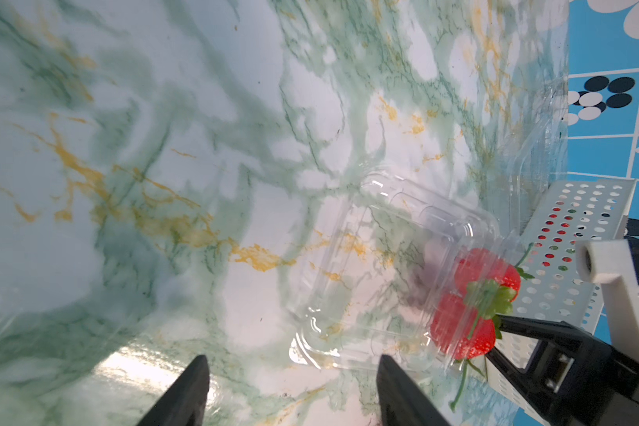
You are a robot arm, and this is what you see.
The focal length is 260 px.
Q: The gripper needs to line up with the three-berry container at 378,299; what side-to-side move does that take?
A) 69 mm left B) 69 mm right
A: B) 69 mm right
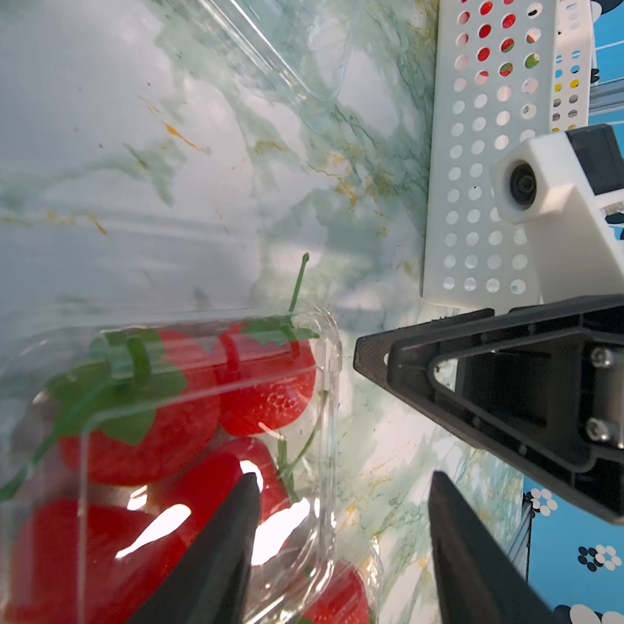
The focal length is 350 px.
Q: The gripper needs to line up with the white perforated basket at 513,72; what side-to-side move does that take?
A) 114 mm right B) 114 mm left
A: A) 114 mm right
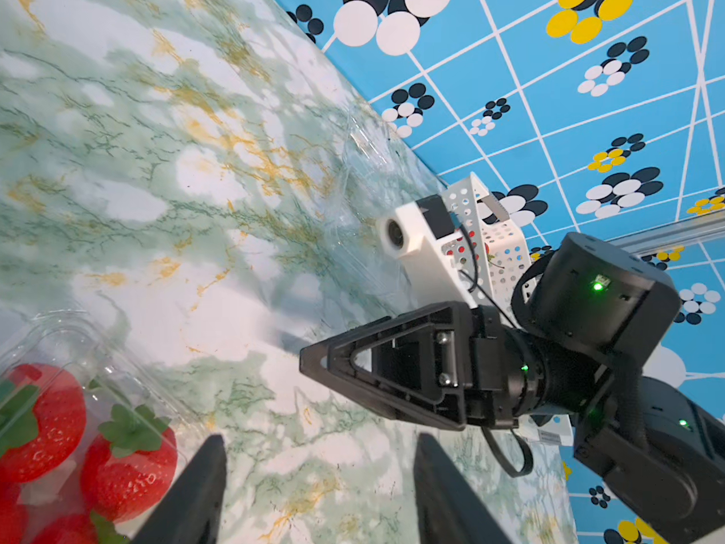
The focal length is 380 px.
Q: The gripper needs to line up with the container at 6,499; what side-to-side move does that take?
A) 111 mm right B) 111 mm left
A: B) 111 mm left
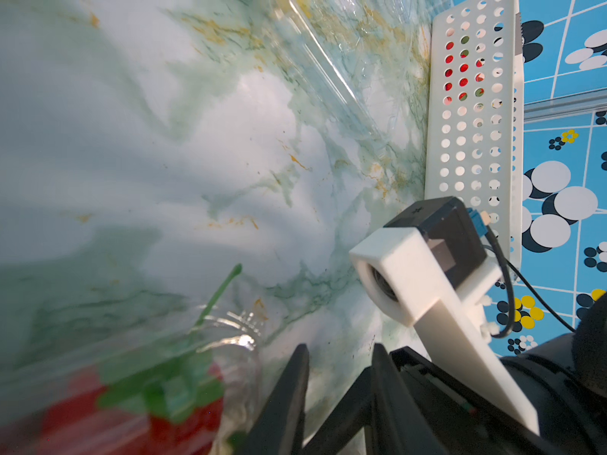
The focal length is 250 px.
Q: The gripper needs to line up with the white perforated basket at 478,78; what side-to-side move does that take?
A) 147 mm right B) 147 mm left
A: A) 147 mm right
